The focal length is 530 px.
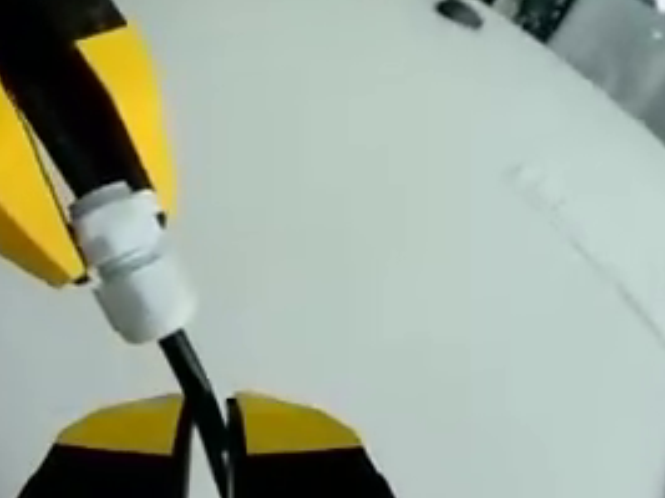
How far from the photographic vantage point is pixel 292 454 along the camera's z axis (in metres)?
0.085

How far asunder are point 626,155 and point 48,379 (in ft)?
2.759

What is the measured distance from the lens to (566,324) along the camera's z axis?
16.16 inches

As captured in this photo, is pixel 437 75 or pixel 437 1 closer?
pixel 437 75

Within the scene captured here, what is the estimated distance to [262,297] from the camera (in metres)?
0.316

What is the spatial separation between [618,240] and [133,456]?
596mm

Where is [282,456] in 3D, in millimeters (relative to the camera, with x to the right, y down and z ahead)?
(-6, 35, 85)

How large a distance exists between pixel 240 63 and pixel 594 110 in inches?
26.29

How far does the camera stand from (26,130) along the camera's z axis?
84 mm

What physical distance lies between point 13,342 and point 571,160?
0.652 metres

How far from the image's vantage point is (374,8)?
76.7 centimetres

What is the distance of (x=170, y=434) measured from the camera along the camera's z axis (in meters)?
0.086

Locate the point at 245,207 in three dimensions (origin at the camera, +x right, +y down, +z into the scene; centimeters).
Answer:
(-6.0, -2.8, 36.0)

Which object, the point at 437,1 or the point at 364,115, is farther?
the point at 437,1

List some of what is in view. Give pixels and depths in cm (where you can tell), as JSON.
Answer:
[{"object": "gland", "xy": [133, 260], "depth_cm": 9.6}, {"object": "thin black cable", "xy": [195, 389]}]

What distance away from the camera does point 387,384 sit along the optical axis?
30.8 cm

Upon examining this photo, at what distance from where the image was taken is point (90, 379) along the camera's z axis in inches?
9.29

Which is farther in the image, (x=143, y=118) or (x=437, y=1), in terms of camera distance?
(x=437, y=1)
